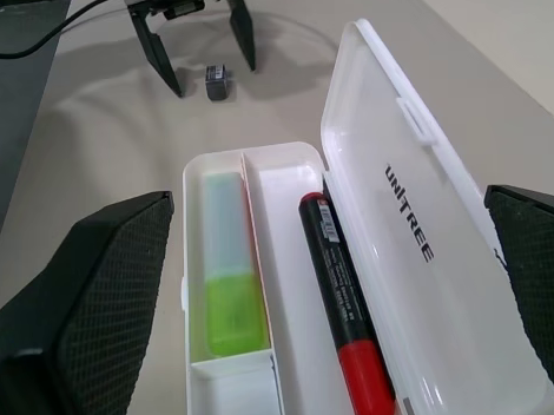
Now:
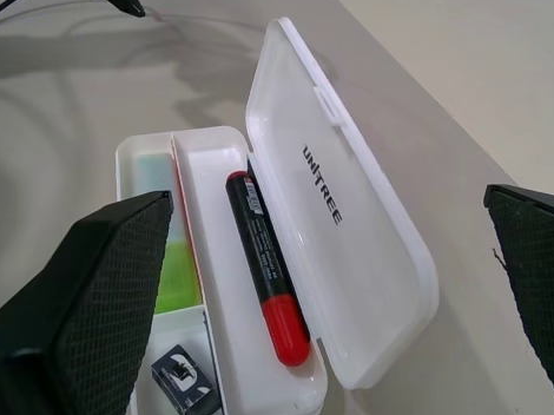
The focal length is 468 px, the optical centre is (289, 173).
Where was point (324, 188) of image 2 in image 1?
[411, 216]
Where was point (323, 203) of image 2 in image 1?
[410, 234]
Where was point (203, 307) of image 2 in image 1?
[271, 350]
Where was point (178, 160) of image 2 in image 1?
[248, 180]
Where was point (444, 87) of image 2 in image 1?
[551, 92]
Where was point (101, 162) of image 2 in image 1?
[170, 182]
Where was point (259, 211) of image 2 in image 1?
[335, 239]
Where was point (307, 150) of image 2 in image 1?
[390, 170]
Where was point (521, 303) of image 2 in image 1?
on the gripper
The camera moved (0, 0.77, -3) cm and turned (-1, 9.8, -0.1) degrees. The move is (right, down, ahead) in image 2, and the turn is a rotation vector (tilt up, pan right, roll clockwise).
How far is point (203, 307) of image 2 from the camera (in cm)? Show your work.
Match in image 1: (271, 350)
Lens distortion: small
With the camera's turn undone = (271, 350) rotated by (1, -9.8, 0.1) degrees = (190, 344)
Disparity in y = 344 - 307 = 37 px
Pixels from centre = 344 - 173 = 171 px
Depth = (focal length × move down - pixels from centre × move ahead) / disparity = (468 × 0.77 - 171 × (-3)) / 37 = (360.36 - (-513)) / 37 = 873.36 / 37 = 23.6 cm
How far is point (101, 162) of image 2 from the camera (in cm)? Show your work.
Match in image 1: (170, 182)
Lens distortion: small
With the camera's turn undone = (170, 182) rotated by (1, -9.8, 0.1) degrees = (80, 174)
Disparity in x = 80 - 101 = -21 px
Pixels from centre = 80 - 289 = -209 px
Depth = (focal length × move right - pixels from centre × move ahead) / disparity = (468 × 0 - (-209) × (-3)) / (-21) = (0 - 627) / (-21) = -627 / (-21) = 29.9 cm
